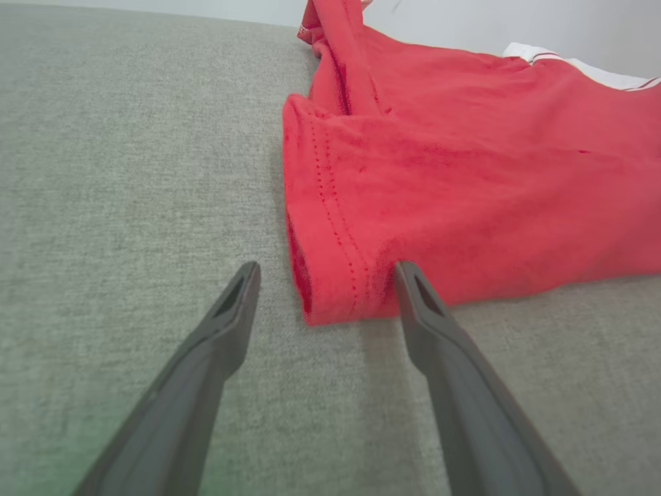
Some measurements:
* **closest between pixel <527, 149> and pixel <548, 133>:** Pixel <527, 149>.
* **range to pixel <328, 472>:** 85 millimeters.
* **point-to-point distance pixel <527, 149>–pixel <328, 472>:** 174 millimeters.
* **deeper object, pixel <604, 404> vs pixel <191, 62>:** Pixel <191, 62>.
